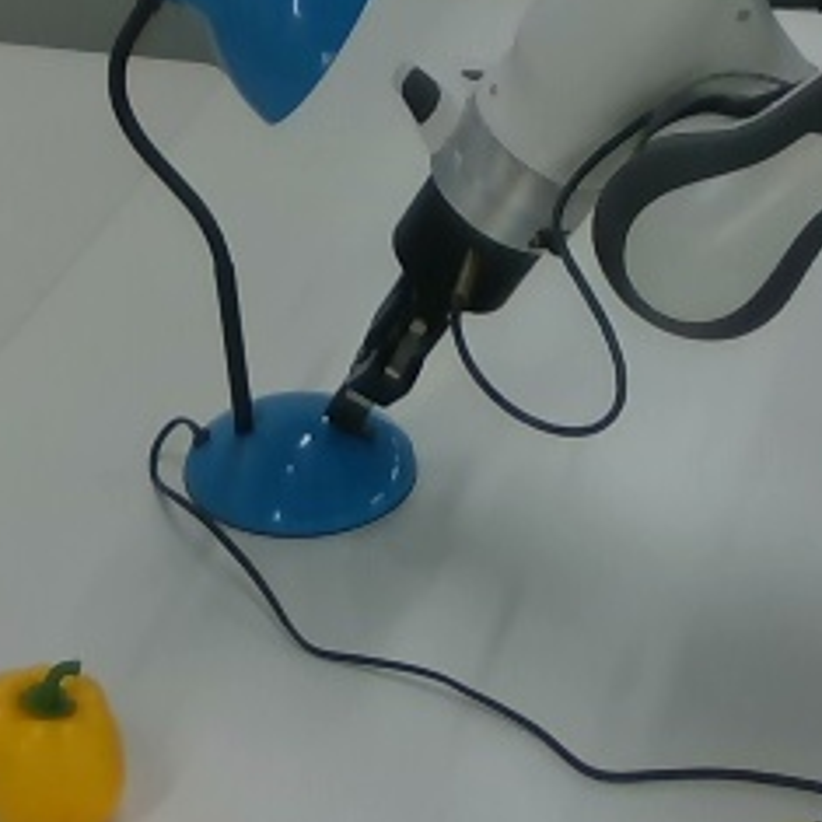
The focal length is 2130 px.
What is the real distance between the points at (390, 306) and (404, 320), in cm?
2.5
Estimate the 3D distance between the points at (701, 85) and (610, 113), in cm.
4.6
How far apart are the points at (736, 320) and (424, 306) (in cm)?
20.8
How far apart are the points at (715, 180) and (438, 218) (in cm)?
19.8
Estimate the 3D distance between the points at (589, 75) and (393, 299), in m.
0.190
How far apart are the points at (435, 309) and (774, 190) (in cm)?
24.1
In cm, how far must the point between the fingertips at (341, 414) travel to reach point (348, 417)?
1.7
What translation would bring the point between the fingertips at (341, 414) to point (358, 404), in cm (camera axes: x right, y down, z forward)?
1.0, -0.4, -2.6
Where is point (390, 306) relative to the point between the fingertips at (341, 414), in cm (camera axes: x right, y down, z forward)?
2.5, -5.5, -8.1
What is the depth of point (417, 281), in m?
1.143
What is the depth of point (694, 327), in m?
1.001
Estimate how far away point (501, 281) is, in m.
1.137
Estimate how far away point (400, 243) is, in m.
1.149
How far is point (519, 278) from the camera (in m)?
1.142
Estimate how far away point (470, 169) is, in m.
1.092
